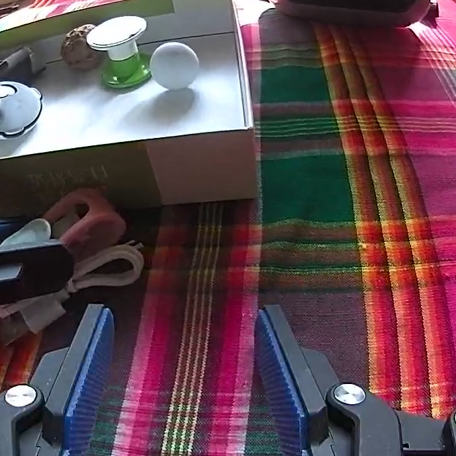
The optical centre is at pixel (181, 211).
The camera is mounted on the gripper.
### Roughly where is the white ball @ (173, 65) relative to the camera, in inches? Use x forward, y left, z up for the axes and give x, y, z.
8.1, 0.1, 3.0

